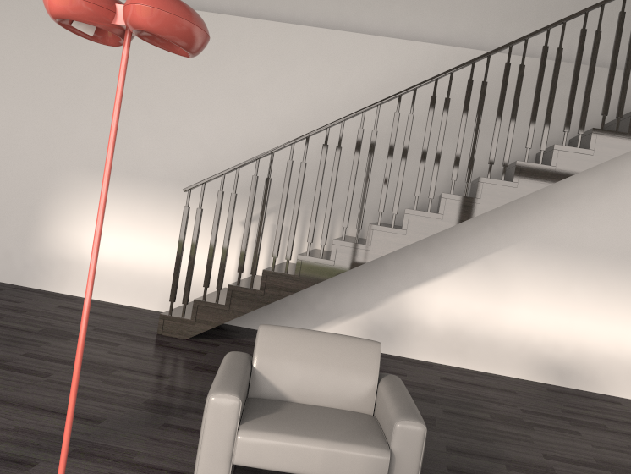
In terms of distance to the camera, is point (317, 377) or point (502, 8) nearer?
point (317, 377)

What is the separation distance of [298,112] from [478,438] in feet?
12.1

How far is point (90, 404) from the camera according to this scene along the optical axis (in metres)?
4.42

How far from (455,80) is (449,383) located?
9.22ft

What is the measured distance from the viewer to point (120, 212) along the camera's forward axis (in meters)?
7.57

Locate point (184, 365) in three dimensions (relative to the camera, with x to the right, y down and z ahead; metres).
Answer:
(-0.97, 0.95, 5.63)

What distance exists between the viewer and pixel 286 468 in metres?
3.10

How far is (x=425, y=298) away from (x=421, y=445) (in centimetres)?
404

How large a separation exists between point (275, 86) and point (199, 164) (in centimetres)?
107

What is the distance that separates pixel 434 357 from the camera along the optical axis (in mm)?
7167

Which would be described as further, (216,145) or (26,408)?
(216,145)

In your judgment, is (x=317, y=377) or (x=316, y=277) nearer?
(x=317, y=377)

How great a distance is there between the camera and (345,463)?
10.2 feet

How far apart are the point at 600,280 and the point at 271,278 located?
10.1 ft

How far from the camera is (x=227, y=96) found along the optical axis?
7373mm

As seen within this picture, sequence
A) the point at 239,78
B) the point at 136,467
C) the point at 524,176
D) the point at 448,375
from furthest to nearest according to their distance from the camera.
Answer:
the point at 239,78 → the point at 448,375 → the point at 524,176 → the point at 136,467

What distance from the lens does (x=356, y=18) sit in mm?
8159

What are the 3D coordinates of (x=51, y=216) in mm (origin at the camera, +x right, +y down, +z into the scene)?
(-2670, -211, 7679)

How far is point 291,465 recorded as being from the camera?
3097mm

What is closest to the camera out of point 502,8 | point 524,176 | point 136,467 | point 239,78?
point 136,467

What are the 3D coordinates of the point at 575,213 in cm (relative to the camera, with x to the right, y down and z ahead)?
(243, -22, 693)

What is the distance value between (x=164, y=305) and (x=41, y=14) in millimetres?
3186

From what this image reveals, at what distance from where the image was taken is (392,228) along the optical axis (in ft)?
20.3
